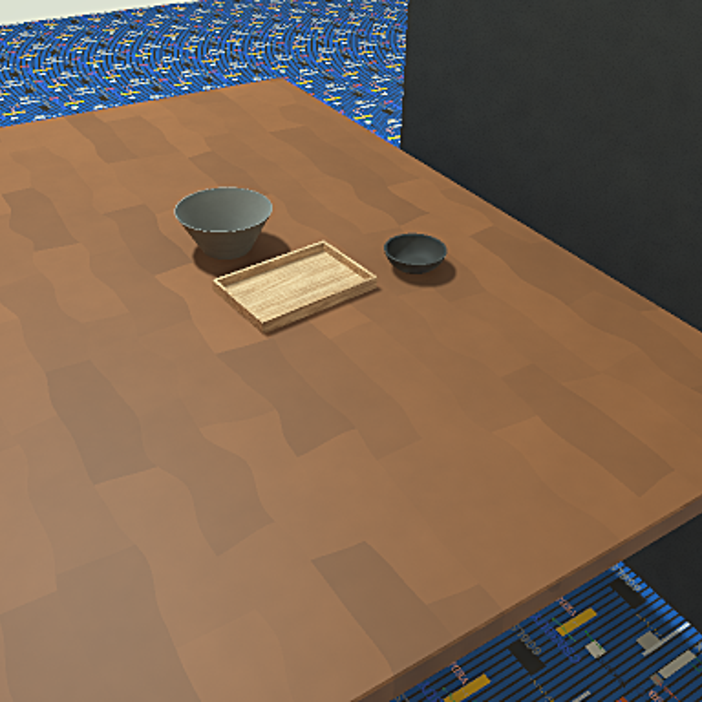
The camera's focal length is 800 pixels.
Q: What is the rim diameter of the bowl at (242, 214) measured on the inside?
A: ~12.0 cm
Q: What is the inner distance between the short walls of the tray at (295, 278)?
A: ~15.6 cm
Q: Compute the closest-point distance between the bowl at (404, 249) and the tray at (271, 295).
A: ~3.2 cm
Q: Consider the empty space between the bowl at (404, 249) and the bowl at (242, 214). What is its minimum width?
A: ~14.8 cm
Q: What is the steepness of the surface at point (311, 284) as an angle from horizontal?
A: ~0 degrees
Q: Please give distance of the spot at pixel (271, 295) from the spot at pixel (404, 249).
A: ~19.4 cm
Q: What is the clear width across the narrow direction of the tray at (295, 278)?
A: ~10.2 cm
